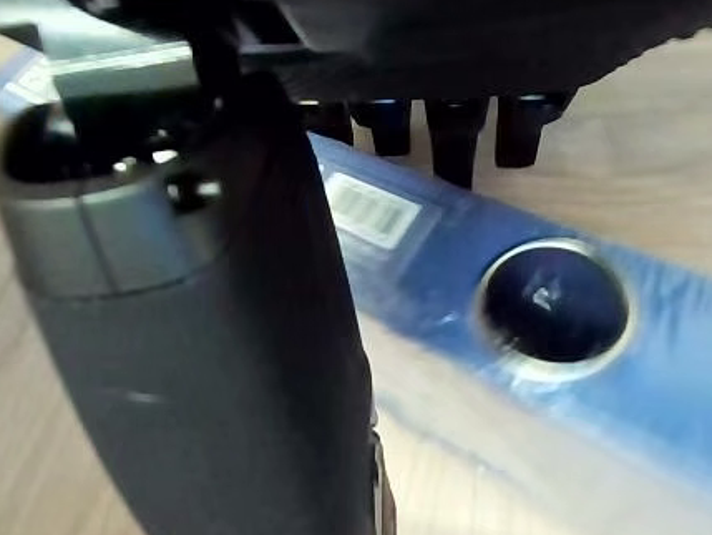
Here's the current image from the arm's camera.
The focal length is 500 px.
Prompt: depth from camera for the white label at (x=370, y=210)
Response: 129 mm

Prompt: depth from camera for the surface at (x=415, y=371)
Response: 136 mm

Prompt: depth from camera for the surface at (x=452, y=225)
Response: 121 mm

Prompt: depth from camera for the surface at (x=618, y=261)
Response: 105 mm

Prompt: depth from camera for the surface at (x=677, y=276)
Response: 101 mm

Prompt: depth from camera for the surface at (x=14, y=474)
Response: 312 mm

